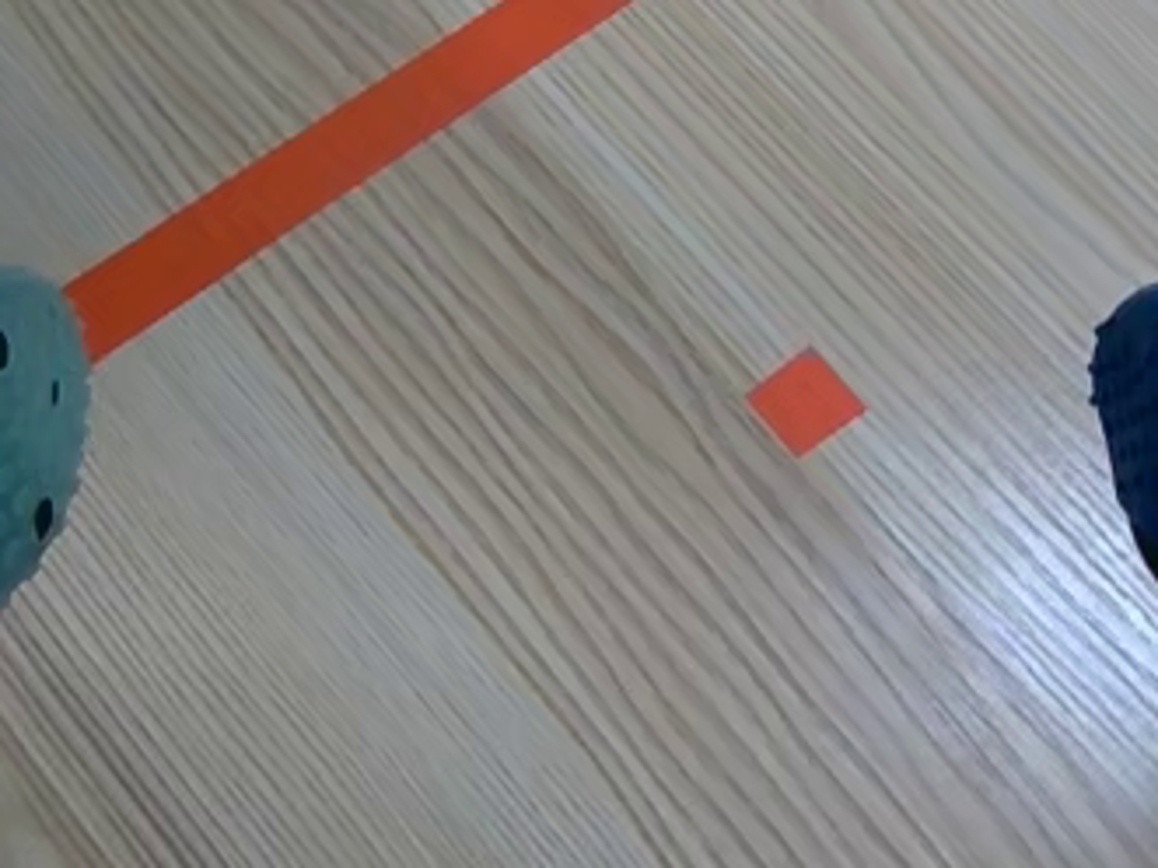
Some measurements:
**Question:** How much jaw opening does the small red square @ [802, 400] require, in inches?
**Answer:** About 0.8 in

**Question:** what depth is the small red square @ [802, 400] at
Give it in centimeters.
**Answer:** About 31.0 cm

